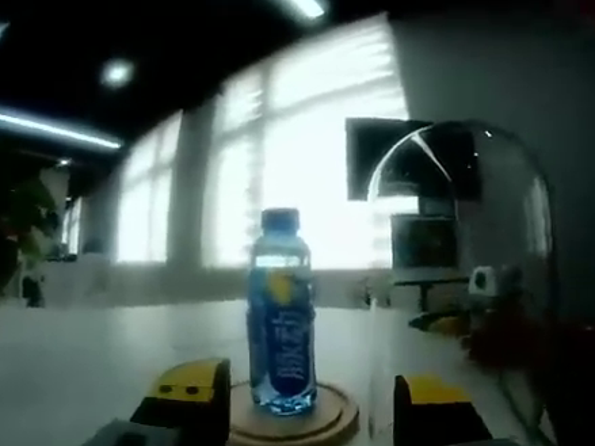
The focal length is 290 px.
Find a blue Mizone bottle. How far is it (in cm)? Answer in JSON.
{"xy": [279, 275], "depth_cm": 26.1}
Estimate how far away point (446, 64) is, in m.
1.403
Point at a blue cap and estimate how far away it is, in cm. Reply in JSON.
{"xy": [277, 220], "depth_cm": 28.4}
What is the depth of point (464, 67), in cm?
133.7
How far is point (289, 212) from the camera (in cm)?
28.8
